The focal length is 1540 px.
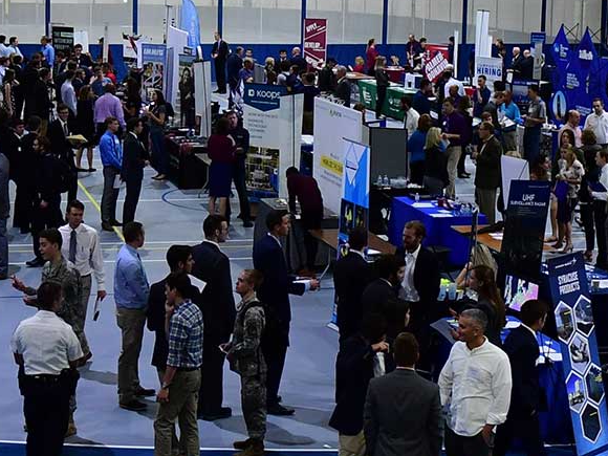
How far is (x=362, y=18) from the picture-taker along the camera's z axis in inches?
1812

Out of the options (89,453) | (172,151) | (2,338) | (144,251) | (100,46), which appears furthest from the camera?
(100,46)

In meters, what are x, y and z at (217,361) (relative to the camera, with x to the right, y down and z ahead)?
(-0.67, 1.04, 11.95)

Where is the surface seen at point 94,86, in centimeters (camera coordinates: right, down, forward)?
(-367, -248, 2696)

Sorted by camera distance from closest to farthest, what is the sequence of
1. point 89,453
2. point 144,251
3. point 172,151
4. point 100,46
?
point 89,453
point 144,251
point 172,151
point 100,46

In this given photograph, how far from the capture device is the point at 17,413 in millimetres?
12318

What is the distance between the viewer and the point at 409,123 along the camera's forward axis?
24396 millimetres

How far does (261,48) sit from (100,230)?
25.5 m

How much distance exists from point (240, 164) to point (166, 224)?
54.4 inches

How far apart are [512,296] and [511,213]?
1964 millimetres

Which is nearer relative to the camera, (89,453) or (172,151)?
(89,453)

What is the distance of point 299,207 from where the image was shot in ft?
57.7

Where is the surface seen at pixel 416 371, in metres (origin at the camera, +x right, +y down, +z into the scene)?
(0.66, 0.85, 9.06)

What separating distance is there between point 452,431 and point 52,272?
3.70 metres

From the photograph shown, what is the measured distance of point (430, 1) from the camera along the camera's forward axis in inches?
1809

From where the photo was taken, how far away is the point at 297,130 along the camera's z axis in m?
19.9

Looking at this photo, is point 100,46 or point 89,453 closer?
point 89,453

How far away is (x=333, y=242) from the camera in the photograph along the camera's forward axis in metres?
17.2

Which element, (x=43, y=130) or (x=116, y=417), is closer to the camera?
(x=116, y=417)

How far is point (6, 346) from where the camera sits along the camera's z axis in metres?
14.4

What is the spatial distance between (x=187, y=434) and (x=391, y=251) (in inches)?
209

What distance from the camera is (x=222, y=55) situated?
37048 mm

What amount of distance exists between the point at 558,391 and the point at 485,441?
2.18 meters
